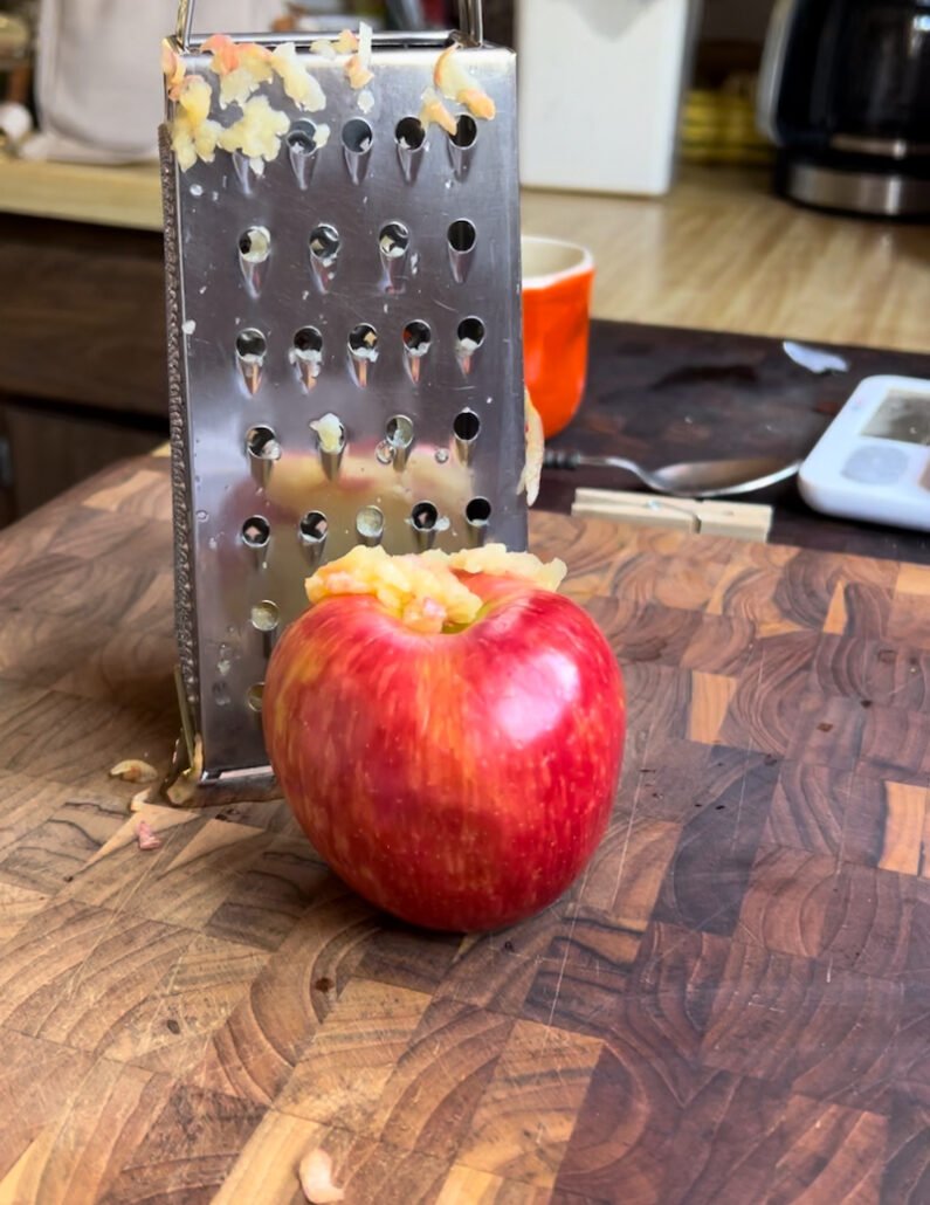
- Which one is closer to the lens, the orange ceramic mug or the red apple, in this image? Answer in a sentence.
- In the depth comparison of the orange ceramic mug and the red apple, the closer one is the red apple.
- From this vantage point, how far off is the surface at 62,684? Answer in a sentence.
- In this image, the depth of the surface at 62,684 is roughly 65.6 centimetres.
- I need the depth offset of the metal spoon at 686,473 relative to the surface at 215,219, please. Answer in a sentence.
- The difference in camera distance, the metal spoon at 686,473 minus the surface at 215,219, is 21.5 centimetres.
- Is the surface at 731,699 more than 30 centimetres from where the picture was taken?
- Yes
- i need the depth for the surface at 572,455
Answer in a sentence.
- The camera is separated from the surface at 572,455 by 80.0 centimetres.
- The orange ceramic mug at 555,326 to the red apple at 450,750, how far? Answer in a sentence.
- The orange ceramic mug at 555,326 and the red apple at 450,750 are 30.1 centimetres apart.
